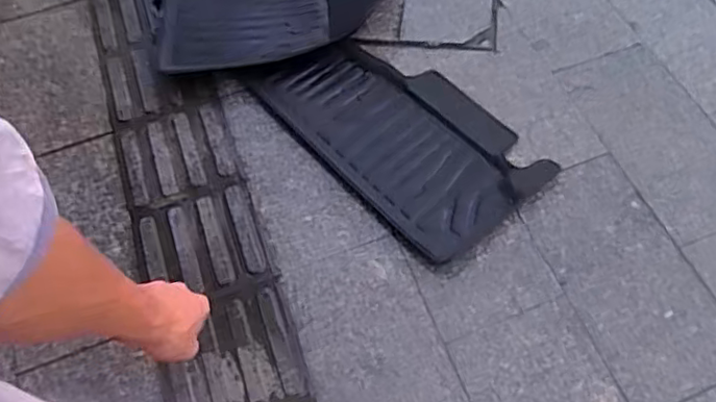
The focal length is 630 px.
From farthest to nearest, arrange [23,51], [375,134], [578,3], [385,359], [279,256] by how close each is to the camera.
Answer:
[23,51], [578,3], [375,134], [279,256], [385,359]

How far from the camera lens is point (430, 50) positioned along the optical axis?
185.9 centimetres

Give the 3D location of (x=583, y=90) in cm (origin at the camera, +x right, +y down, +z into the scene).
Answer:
(62.6, -30.9, 172.7)

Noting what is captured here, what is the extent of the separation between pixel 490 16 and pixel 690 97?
0.630 metres

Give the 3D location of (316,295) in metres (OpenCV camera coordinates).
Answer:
(-0.096, 0.220, 1.493)

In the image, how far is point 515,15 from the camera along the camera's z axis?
1.916 meters

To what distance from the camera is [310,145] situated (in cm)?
174.0

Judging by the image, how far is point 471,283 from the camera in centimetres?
146.2

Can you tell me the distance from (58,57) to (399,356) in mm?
1495

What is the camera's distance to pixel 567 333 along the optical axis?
54.16 inches

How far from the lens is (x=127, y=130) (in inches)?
73.32

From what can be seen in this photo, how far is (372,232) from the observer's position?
1.565 meters

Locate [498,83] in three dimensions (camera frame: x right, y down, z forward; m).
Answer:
(0.400, -0.334, 1.779)

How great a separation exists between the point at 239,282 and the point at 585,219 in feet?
2.790

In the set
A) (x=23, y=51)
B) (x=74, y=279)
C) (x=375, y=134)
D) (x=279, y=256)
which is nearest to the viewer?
(x=74, y=279)

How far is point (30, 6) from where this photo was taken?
7.595 feet

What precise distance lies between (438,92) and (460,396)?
33.53 inches

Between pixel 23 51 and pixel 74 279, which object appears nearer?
pixel 74 279

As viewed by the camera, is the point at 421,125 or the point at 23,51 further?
the point at 23,51

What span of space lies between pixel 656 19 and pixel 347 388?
4.605 feet

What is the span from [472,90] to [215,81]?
0.751 m

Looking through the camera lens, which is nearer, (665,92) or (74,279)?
(74,279)

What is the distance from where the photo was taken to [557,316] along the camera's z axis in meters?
1.403
